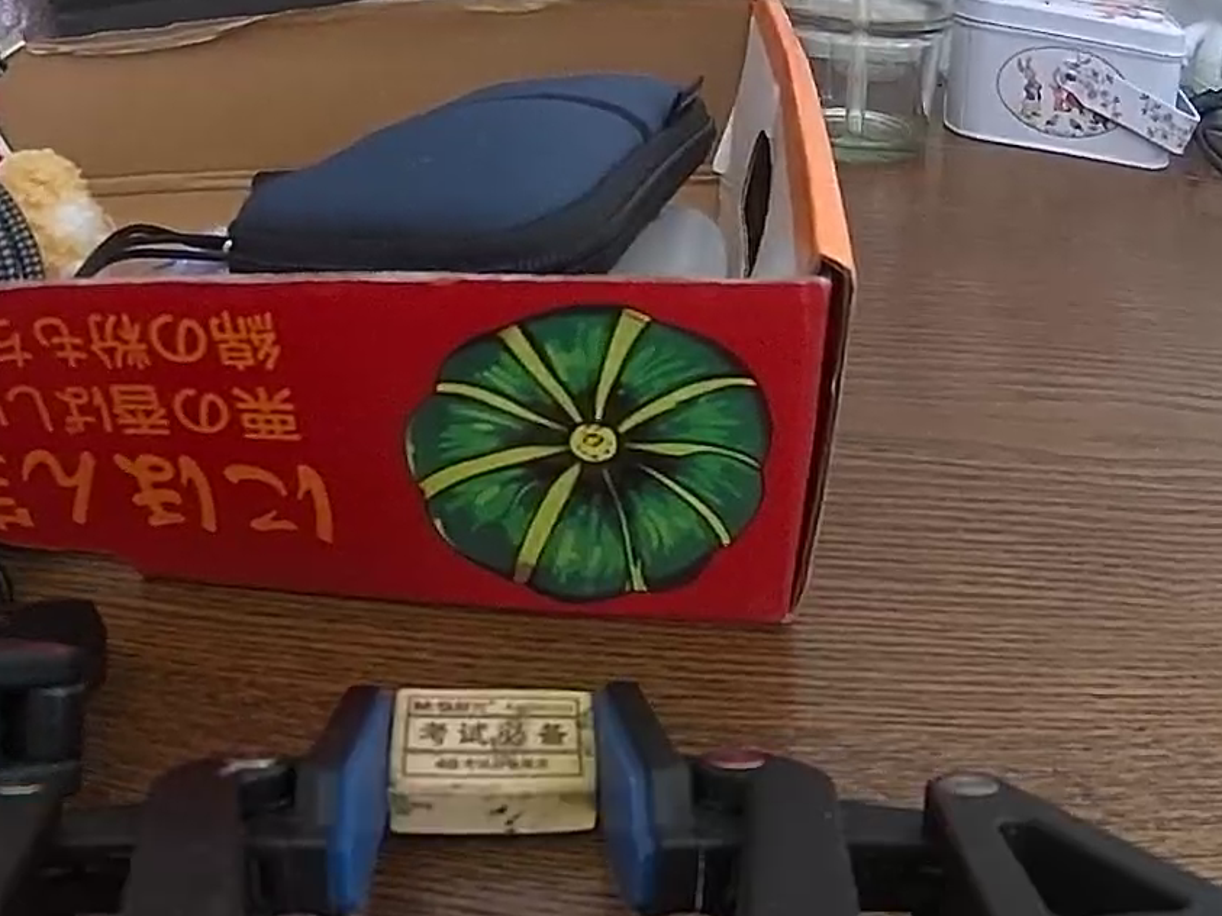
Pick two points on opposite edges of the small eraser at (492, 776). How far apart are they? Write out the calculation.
Actual size: about 2.1 cm
Edges: (492, 690), (492, 834)
Size in the image = 834 - 690 = 144 px
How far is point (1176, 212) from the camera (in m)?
0.349
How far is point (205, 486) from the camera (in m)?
0.194
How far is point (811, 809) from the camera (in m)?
0.086
